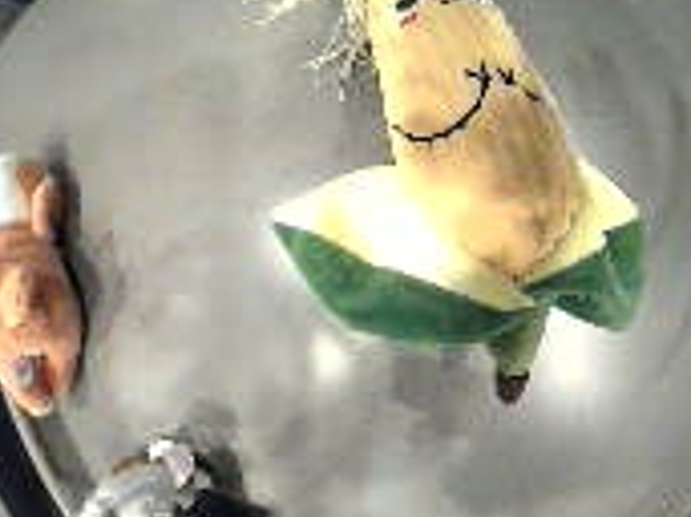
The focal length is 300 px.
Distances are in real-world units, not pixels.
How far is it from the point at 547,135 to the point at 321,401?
15.2 cm

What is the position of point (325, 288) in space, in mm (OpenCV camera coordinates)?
(-7, 11, 111)

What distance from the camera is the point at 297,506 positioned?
152 millimetres

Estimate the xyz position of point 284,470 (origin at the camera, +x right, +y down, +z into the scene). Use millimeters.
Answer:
(-33, 127, 154)

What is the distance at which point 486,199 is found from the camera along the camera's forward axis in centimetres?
8.5

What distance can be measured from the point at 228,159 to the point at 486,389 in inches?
7.30

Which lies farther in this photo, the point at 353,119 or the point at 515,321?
the point at 353,119

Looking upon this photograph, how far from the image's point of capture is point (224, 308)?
0.162 meters

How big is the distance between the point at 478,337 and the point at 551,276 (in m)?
0.030

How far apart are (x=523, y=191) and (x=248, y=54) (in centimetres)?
17.1

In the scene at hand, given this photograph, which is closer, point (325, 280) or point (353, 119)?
point (325, 280)

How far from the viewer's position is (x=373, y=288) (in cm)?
11.0

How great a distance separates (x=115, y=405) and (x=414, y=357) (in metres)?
0.224

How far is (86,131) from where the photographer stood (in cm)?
18.3

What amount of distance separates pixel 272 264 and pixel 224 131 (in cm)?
8.5

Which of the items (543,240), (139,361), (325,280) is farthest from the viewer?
(139,361)

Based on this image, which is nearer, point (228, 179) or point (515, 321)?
point (515, 321)

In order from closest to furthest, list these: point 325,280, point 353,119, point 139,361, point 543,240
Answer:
point 543,240 → point 325,280 → point 353,119 → point 139,361

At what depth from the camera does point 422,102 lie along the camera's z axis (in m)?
0.093

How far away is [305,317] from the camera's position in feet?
0.505

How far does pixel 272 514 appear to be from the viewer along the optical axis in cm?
15.4

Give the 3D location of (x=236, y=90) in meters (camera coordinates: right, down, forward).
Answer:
(-0.062, -0.102, 0.162)

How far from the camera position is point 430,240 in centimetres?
10.3
